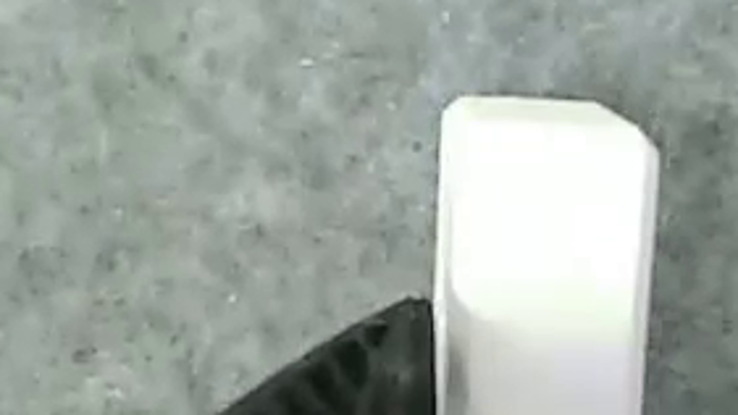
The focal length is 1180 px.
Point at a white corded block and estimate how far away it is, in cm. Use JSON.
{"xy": [544, 313], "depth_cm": 12.1}
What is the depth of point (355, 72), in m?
0.150
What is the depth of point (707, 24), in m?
0.154
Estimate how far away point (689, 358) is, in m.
0.155
